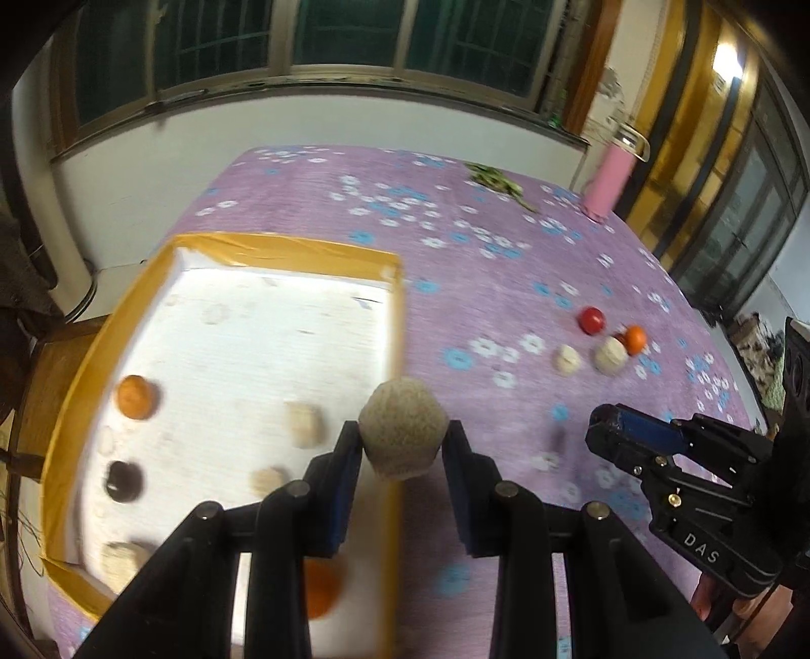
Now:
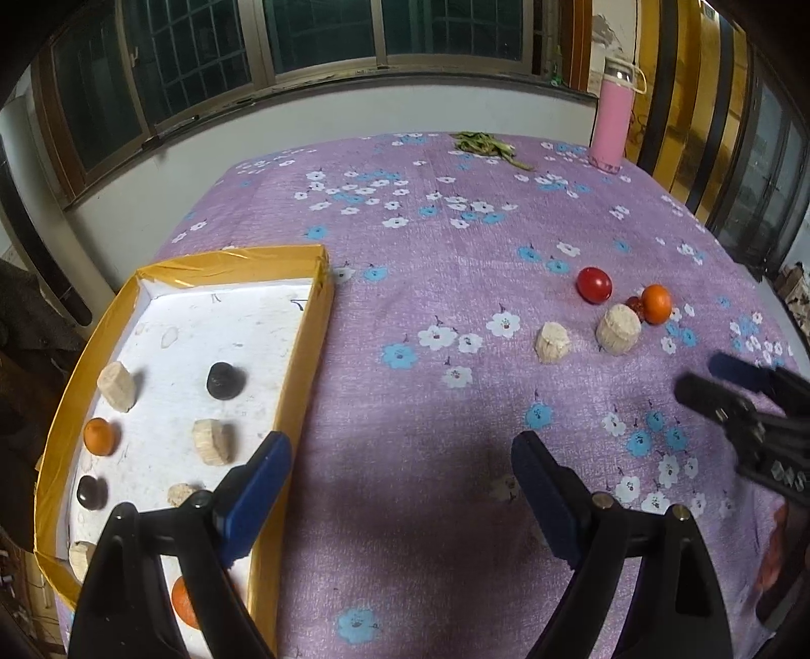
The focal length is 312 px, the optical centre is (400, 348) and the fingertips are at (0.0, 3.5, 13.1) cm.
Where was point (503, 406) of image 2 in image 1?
[538, 404]
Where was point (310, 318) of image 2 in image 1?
[400, 319]
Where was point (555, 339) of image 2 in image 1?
[572, 358]
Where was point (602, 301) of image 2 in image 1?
[596, 333]
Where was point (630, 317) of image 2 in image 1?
[620, 347]
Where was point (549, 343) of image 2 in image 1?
[568, 361]
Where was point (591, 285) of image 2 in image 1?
[590, 320]
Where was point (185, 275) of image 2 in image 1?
[234, 252]
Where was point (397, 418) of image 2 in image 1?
[465, 409]
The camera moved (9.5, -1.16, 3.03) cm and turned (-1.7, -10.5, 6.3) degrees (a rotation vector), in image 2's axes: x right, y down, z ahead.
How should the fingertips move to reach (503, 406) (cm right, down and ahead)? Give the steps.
Same point in image 1: (538, 404)
Lens distortion: too large to triangulate
Estimated depth ≈ 18.3 cm
Right of the camera ≈ 6.4 cm
Down from the camera ≈ 3.6 cm
From the fingertips = (right, down, depth) - fingertips = (6.4, 3.6, 18.3) - (0.0, 3.5, 13.1) = (6.4, 0.1, 5.2) cm
Would closing now pinch that exact spot? no
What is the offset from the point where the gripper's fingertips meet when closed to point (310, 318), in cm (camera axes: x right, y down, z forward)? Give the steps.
Same point in image 1: (400, 319)
Lens distortion: small
Corrected for the turn = (400, 319) rotated by (1.7, 10.5, -6.3) degrees = (454, 306)
Disparity in x = 454 - 310 = 144 px
Pixels from centre = 454 - 400 = 54 px
Depth = (focal length * move right - pixels from centre * move ahead) / disparity = (312 * 9.5 - 54 * 3.03) / 144 = (2964 - 163.62) / 144 = 2800.38 / 144 = 19.4 cm
Right of the camera ≈ -5.8 cm
Down from the camera ≈ -1.9 cm
From the fingertips = (right, down, depth) - fingertips = (-5.8, -1.9, 19.4) - (0.0, 3.5, 13.1) = (-5.8, -5.4, 6.3) cm
Would closing now pinch that exact spot? no
